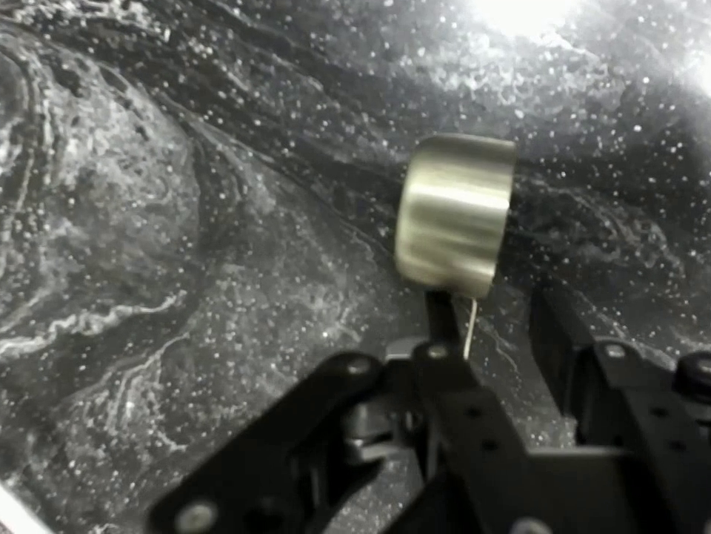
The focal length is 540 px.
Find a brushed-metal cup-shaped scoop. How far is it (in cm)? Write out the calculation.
Location: (458, 214)
Edges: (439, 288), (467, 134)
Span in pixels = sqrt((467 - 439)**2 + (288 - 134)**2) = 157 px
Real span ~ 4.0 cm
Distance from the camera = focal length * real span / span in pixels = 540 * 4.0 / 157 = 13.8 cm
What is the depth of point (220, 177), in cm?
17.5
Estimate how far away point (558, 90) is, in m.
0.153
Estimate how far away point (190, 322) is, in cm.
19.3
